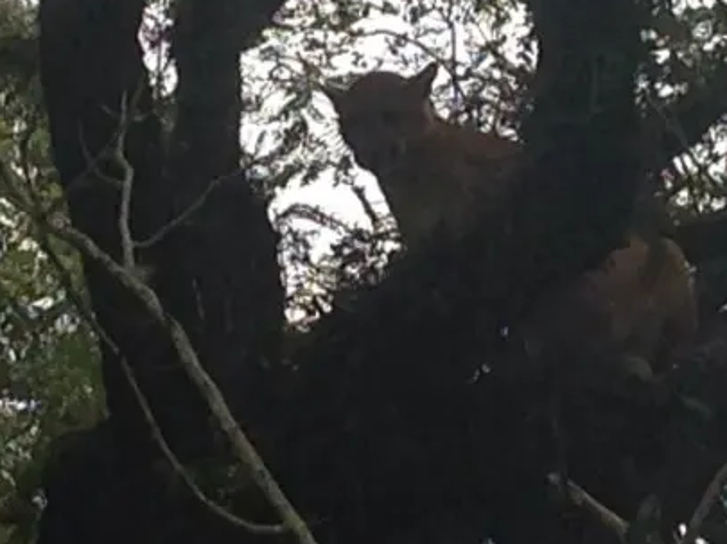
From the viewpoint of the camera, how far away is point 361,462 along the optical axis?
14.4 ft

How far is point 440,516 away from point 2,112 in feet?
7.73

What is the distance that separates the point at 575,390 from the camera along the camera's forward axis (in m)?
4.38

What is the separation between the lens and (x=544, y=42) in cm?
401

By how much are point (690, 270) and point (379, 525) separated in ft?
3.99

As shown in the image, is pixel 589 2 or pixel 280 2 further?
pixel 280 2

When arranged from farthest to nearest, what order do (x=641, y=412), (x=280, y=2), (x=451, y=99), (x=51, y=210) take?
(x=451, y=99) > (x=280, y=2) > (x=641, y=412) > (x=51, y=210)

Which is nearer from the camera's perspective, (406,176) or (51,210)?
(51,210)

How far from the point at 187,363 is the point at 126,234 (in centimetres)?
32

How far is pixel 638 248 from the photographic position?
5014 mm

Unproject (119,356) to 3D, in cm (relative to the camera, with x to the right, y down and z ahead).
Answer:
(-49, 17, 369)

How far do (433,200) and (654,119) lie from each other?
5.19ft

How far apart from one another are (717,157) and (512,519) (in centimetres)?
134

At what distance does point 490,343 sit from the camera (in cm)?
433

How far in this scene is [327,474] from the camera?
441 cm

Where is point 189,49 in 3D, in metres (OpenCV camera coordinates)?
(-0.48, -0.61, 5.02)

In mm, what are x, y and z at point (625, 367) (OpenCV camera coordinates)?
(641, 233, 4443)

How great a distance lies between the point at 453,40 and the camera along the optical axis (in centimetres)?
606

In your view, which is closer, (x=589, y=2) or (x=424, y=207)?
(x=589, y=2)

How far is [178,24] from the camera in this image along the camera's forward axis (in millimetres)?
5042

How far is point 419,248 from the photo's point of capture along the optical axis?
4.44 metres

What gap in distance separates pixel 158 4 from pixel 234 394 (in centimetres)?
222

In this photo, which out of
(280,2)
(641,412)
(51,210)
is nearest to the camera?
(51,210)
